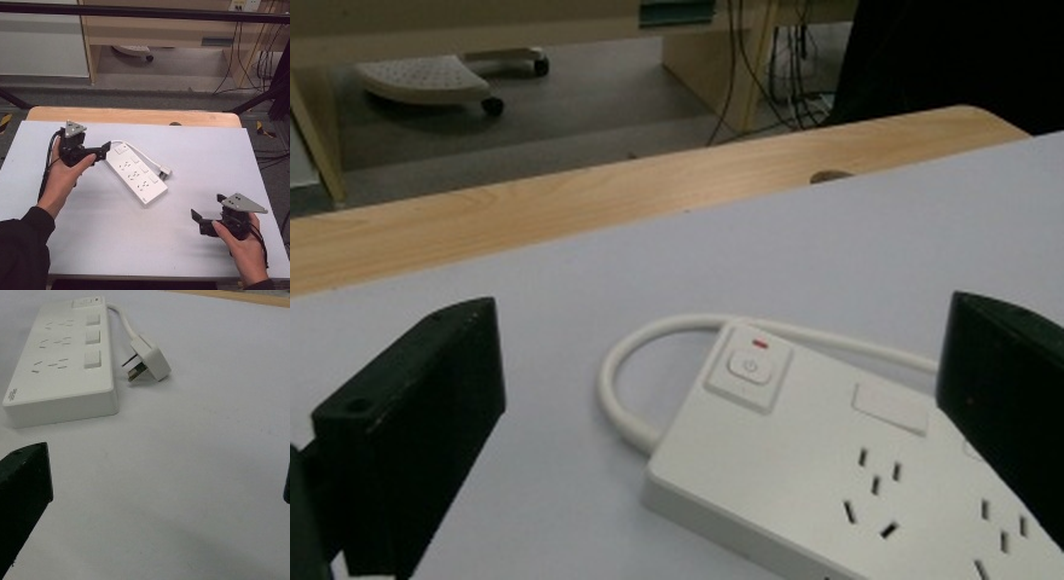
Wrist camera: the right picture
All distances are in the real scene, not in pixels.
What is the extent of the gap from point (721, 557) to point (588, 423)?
0.074 metres

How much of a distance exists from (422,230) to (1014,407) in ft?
1.078

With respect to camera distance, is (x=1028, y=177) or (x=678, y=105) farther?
(x=678, y=105)

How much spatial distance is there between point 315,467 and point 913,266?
31.7cm

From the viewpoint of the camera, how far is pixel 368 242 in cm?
31.3

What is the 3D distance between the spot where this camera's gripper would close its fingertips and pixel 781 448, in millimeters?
102

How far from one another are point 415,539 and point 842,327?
0.241m

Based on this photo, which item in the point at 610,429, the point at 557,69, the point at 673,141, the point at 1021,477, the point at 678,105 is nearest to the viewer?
the point at 1021,477

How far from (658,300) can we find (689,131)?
1.515m

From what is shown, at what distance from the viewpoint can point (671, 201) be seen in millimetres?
376

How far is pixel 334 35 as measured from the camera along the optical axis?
1.061m

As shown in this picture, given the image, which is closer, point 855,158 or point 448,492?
point 448,492

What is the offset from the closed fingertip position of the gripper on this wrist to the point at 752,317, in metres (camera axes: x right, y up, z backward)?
(0.032, -0.008, -0.161)

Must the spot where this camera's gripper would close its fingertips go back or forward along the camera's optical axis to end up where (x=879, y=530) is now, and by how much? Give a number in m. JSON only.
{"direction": "forward", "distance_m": 0.064}

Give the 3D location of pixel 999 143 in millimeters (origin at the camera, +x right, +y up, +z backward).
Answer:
(299, 136, -490)

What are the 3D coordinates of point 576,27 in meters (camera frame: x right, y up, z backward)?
(-0.247, 0.644, -1.272)

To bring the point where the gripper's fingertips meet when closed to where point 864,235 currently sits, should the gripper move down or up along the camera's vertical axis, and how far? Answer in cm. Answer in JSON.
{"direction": "up", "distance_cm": 4.1}

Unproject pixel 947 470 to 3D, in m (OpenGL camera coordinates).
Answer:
(0.100, -0.067, -0.196)

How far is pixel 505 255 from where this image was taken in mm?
289

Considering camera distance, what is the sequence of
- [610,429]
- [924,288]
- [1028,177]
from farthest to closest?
1. [1028,177]
2. [924,288]
3. [610,429]

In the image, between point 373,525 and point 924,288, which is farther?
point 924,288

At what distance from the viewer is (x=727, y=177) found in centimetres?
40.5

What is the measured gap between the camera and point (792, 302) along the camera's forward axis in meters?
0.285

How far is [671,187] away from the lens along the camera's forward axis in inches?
15.31

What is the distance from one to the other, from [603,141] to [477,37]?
49.4 cm

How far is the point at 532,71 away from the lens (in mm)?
1909

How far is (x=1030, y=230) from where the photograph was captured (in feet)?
1.174
